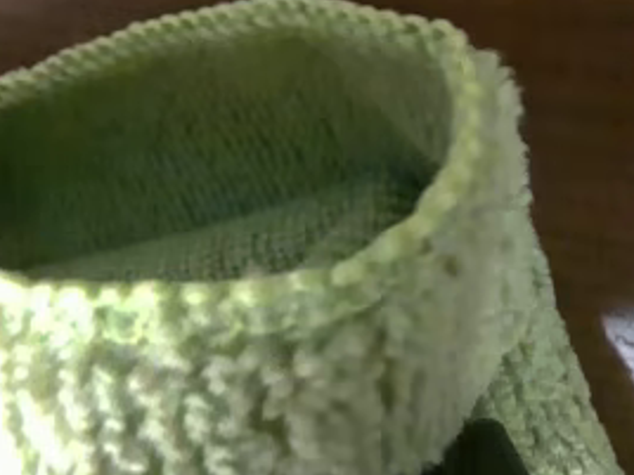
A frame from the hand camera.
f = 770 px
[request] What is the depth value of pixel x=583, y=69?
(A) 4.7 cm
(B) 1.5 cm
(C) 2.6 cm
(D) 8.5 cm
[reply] D
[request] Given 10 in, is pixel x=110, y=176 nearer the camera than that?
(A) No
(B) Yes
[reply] B
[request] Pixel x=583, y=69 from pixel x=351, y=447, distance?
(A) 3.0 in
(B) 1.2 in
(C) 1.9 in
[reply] C
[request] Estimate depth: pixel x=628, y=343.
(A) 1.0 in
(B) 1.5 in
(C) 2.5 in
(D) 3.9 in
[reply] D
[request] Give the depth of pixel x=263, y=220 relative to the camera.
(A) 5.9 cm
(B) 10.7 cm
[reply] B
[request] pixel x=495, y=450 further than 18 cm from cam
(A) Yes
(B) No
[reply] B
